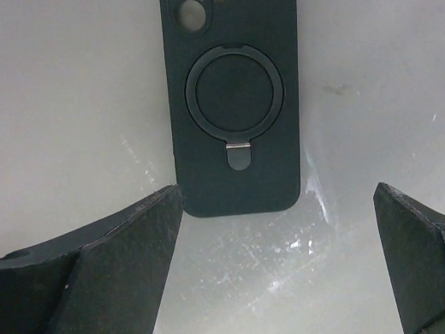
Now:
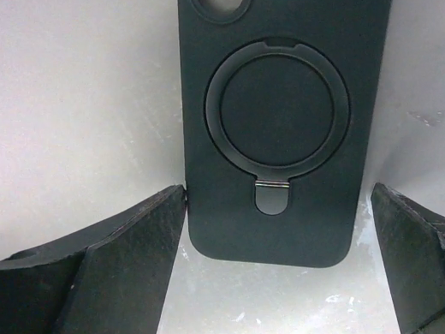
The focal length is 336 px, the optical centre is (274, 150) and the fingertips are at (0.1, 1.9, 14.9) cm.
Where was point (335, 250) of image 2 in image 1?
[290, 193]
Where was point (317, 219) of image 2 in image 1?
[273, 169]
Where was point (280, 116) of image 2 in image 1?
[237, 95]
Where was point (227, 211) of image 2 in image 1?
[207, 173]
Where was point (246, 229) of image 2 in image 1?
[222, 186]
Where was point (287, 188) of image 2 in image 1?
[249, 147]
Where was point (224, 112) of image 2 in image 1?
[199, 97]
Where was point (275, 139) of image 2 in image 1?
[235, 112]
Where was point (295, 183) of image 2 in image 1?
[254, 143]
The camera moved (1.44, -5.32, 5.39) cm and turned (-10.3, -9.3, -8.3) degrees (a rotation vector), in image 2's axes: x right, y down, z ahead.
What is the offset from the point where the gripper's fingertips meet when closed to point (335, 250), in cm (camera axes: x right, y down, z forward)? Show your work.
Match in image 1: (290, 193)
Lens distortion: small
Corrected for the turn = (290, 193) rotated by (10.3, 9.3, 8.3) degrees = (343, 139)
Shift in y = 139 - 250 = -111 px
Pixels from centre = 139 - 150 = -11 px
Depth = (focal length * move down - pixels from centre * move ahead) / shift = (336 * (-5.32) - (-11) * 5.39) / (-111) = (-1787.52 - (-59.29)) / (-111) = -1728.23 / (-111) = 15.6 cm
Right of the camera = (x - centre x) * depth / focal length = (335 - 274) * 15.6 / 336 = 2.8 cm
Down from the camera = (y - centre y) * depth / focal length = (250 - 150) * 15.6 / 336 = 4.6 cm
Offset = (right, down, depth) - fingertips = (2.8, 4.6, 15.6) - (0.1, 1.9, 14.9) = (2.7, 2.7, 0.7) cm
Would closing now pinch that exact spot? no
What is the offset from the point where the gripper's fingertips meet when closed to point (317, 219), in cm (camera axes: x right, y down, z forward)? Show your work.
Match in image 1: (273, 169)
Lens distortion: small
Corrected for the turn = (273, 169) rotated by (10.3, 9.3, 8.3) degrees = (330, 112)
Shift in y = 112 - 219 = -107 px
Pixels from centre = 112 - 150 = -38 px
Depth = (focal length * move down - pixels from centre * move ahead) / shift = (336 * (-5.32) - (-38) * 5.39) / (-107) = (-1787.52 - (-204.82)) / (-107) = -1582.7 / (-107) = 14.8 cm
Right of the camera = (x - centre x) * depth / focal length = (317 - 274) * 14.8 / 336 = 1.9 cm
Down from the camera = (y - centre y) * depth / focal length = (219 - 150) * 14.8 / 336 = 3.0 cm
Offset = (right, down, depth) - fingertips = (1.9, 3.0, 14.8) - (0.1, 1.9, 14.9) = (1.8, 1.1, -0.1) cm
Would closing now pinch that exact spot? yes
